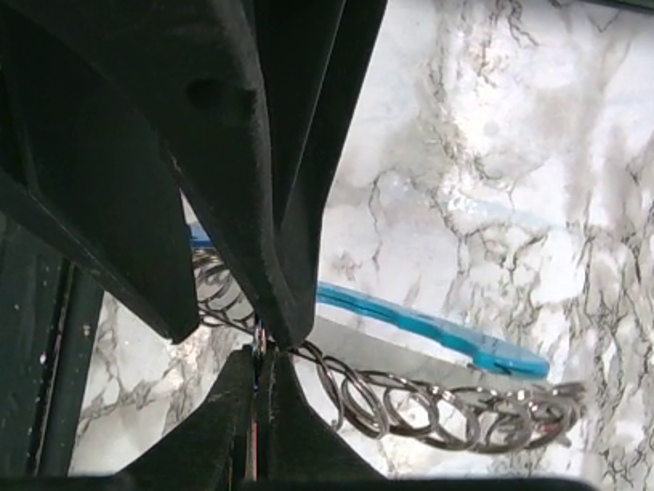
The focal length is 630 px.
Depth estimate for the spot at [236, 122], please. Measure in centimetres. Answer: about 8.0 cm
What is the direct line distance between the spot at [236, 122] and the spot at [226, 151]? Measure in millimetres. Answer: about 7 mm
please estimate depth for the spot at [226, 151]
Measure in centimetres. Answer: about 8.5 cm
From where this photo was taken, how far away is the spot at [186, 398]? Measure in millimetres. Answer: about 376 mm
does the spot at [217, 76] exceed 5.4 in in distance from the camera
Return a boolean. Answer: false
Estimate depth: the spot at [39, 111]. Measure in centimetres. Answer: about 9.8 cm
